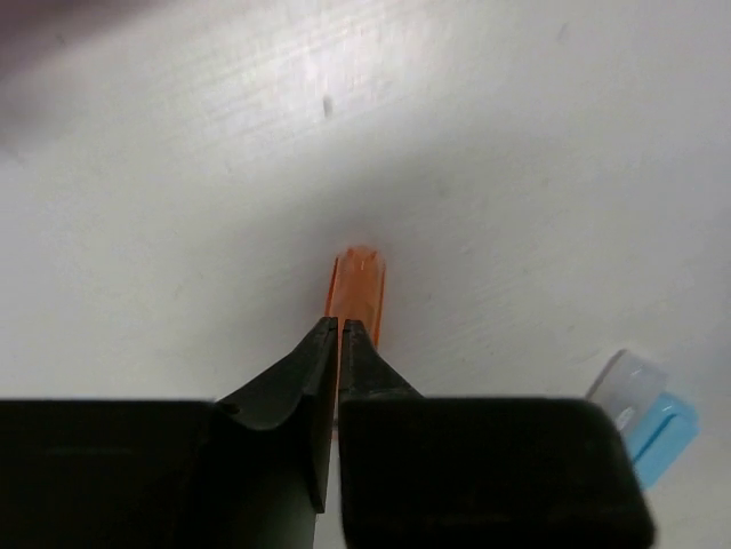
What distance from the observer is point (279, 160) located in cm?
17.3

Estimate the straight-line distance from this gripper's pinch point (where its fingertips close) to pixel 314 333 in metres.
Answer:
0.024

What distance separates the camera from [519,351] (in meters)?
0.199

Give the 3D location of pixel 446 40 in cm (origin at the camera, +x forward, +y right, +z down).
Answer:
(16.2, 3.2, -8.7)

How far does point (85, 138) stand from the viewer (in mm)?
168

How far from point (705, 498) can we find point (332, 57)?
27.5 centimetres

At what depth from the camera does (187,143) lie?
17.0 cm

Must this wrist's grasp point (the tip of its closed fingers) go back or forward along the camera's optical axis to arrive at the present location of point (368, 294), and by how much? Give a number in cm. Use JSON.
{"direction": "forward", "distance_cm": 3.2}

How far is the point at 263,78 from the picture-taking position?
16.4cm

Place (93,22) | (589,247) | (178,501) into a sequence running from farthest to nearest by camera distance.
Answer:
(589,247), (93,22), (178,501)

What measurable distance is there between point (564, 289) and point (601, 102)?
0.076 meters

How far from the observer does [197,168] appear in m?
0.173

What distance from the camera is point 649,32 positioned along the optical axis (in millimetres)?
164

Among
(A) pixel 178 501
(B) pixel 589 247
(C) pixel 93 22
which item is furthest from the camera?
(B) pixel 589 247

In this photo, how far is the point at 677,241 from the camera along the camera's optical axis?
18.7 cm

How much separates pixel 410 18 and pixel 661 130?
10.7cm

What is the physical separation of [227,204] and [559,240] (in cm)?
13.6

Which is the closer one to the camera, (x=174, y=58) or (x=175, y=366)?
(x=174, y=58)

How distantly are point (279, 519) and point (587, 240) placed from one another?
171 mm

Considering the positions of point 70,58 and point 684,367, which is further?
point 684,367

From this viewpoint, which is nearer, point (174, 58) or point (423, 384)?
point (174, 58)

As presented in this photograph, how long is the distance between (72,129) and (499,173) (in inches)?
6.47

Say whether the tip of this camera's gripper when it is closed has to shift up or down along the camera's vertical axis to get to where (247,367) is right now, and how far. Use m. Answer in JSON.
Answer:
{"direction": "down", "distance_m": 0.022}

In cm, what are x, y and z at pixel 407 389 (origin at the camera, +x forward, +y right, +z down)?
(8.8, 1.0, 2.2)

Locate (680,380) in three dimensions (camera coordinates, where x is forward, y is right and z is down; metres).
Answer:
(0.206, 0.150, 0.047)

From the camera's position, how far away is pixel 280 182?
175 mm

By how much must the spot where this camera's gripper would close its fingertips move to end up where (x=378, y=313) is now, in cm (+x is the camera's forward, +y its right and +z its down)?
(3.7, 1.4, -0.2)
